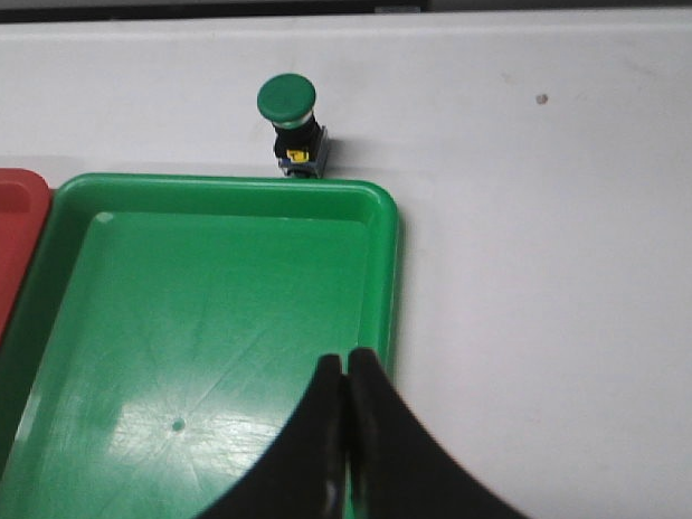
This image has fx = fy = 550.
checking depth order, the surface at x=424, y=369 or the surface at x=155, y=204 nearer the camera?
surface at x=424, y=369
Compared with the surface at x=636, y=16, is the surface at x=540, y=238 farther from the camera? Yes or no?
No
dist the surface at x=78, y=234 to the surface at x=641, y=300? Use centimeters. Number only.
38.5
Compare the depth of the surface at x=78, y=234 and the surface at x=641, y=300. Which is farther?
surface at x=78, y=234
